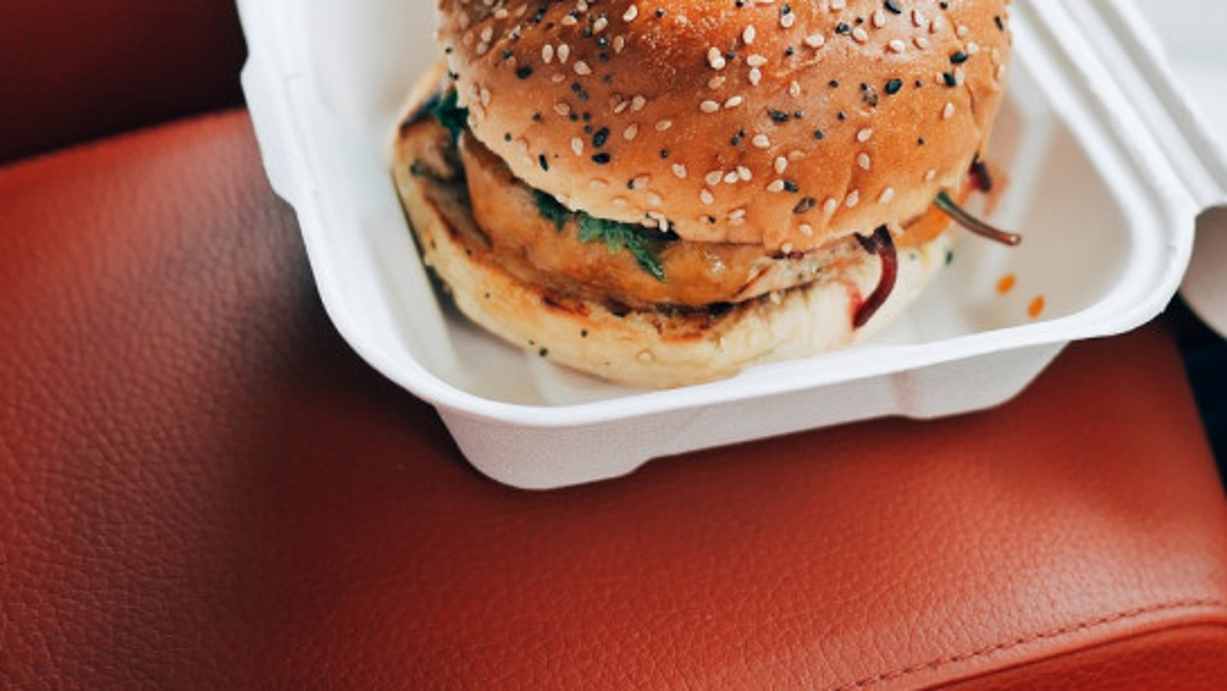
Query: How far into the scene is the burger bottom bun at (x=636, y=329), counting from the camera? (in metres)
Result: 0.332 metres.
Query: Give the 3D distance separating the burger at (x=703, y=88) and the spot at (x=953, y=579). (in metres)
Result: 0.098 metres.
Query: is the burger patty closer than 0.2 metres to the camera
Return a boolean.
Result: False
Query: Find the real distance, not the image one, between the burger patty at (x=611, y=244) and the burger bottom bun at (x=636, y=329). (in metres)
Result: 0.016 metres.
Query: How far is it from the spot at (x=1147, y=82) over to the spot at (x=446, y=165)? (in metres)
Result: 0.139 metres.
